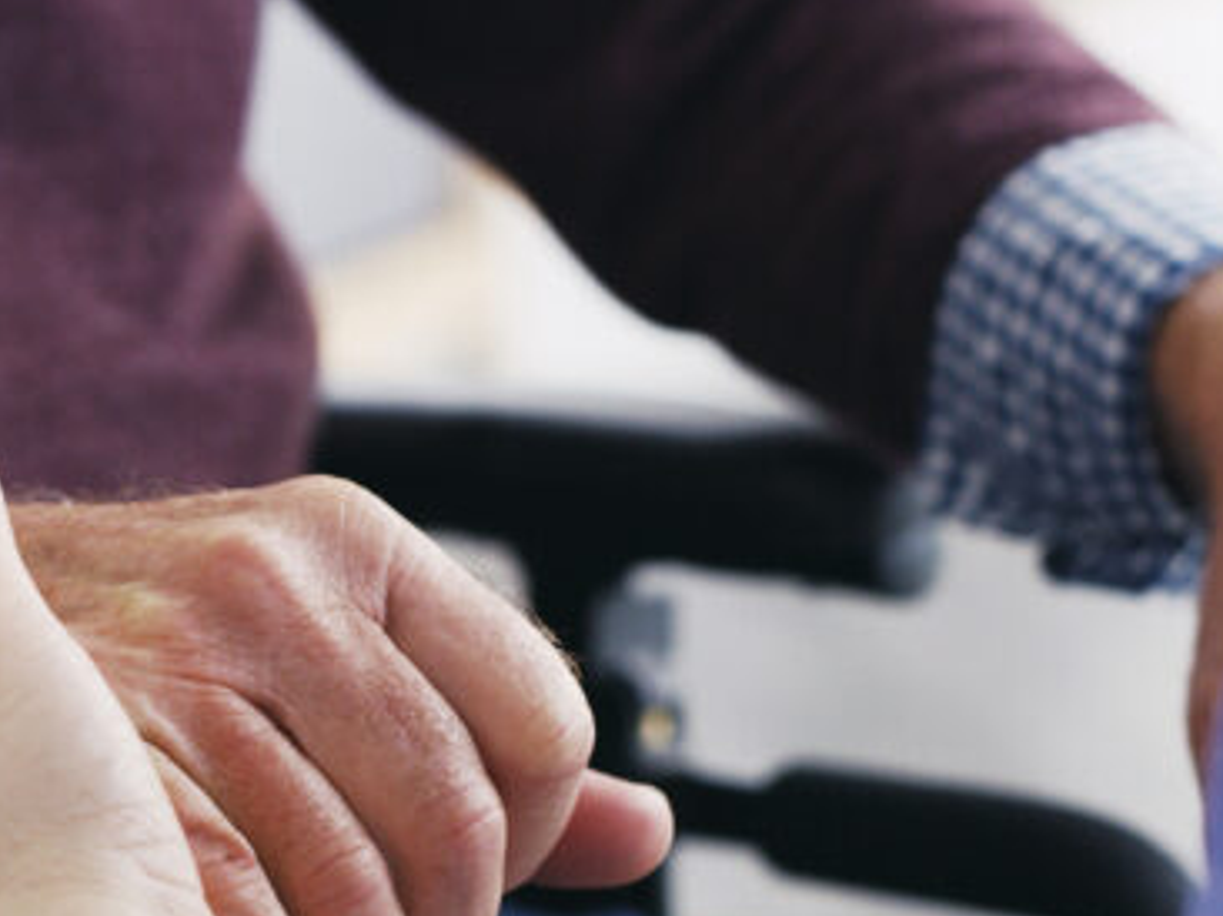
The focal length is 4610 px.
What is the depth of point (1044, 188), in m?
1.17
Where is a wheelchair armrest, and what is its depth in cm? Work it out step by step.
Pixel: (639, 489)
Endpoints: (312, 449), (933, 536)
Apparent size = √((933 - 312)² + (536 - 449)²) = 627 px
Real size ≈ 16.9 cm
Distance = focal length × real size / apparent size = 4610 × 16.9 / 627 = 124.3 cm
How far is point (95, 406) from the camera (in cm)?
118.8
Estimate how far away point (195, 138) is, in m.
1.27
